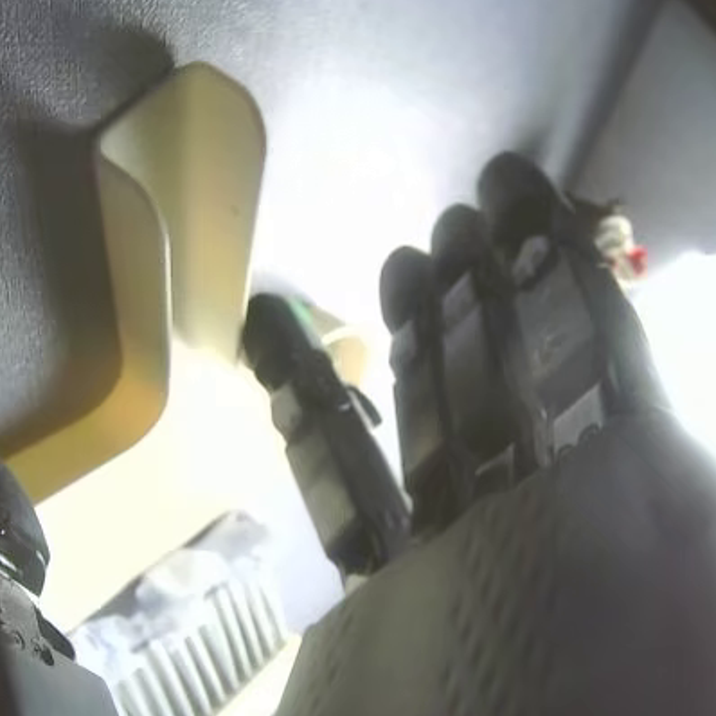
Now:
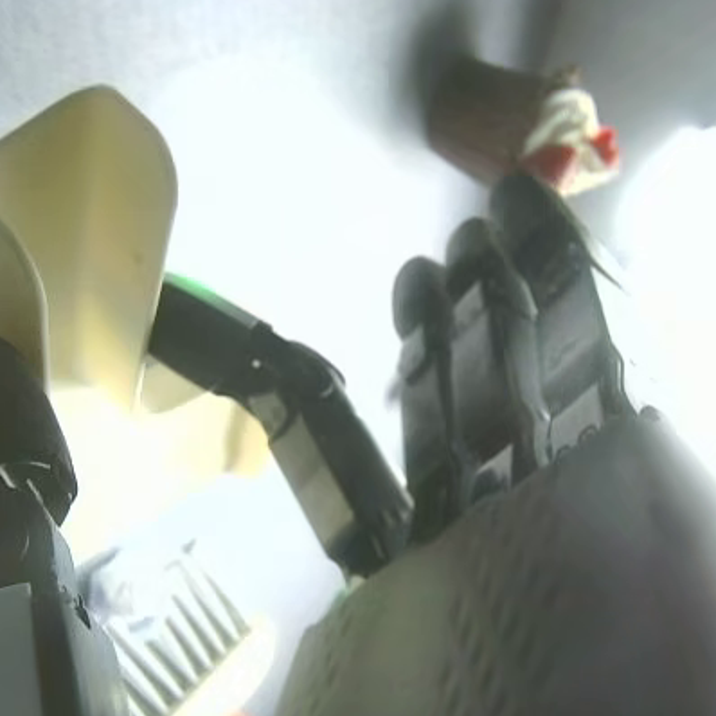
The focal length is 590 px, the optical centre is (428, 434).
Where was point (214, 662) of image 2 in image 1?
[257, 675]
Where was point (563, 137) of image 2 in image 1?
[608, 251]
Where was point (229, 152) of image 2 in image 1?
[378, 239]
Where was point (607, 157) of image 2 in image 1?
[638, 269]
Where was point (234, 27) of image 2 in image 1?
[408, 153]
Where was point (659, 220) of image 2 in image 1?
[660, 320]
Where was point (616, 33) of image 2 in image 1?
[640, 173]
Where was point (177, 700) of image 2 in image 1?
[224, 707]
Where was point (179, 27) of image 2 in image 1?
[379, 151]
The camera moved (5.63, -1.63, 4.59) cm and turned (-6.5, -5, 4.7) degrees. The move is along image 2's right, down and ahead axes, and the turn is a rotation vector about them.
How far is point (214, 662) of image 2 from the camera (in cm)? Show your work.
Same point in image 1: (257, 675)
Lens distortion: small
Corrected for the turn = (257, 675) rotated by (6.5, 5, -4.7) degrees = (333, 607)
Shift in x = 333 - 214 = 119 px
Pixels from centre = 333 - 428 = -95 px
Depth = (focal length × move right - pixels from centre × move ahead) / shift = (590 × 5.63 - (-95) × 4.59) / 119 = (3321.7 - (-436.05)) / 119 = 3757.75 / 119 = 31.6 cm
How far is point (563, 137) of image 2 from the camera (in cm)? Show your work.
Same point in image 1: (608, 251)
Lens distortion: small
Corrected for the turn = (608, 251) rotated by (6.5, 5, -4.7) degrees = (656, 150)
Shift in x = 656 - 563 = 93 px
Pixels from centre = 656 - 428 = 228 px
Depth = (focal length × move right - pixels from centre × move ahead) / shift = (590 × 5.63 - 228 × 4.59) / 93 = (3321.7 - 1046.52) / 93 = 2275.18 / 93 = 24.5 cm
